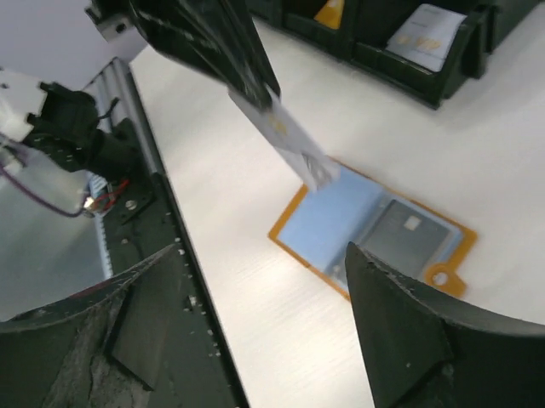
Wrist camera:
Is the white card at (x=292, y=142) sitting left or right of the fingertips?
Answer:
right
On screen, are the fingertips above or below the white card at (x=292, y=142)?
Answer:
below
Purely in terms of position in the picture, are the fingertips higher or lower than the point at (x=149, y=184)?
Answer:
lower
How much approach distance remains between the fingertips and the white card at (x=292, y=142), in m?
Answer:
0.063
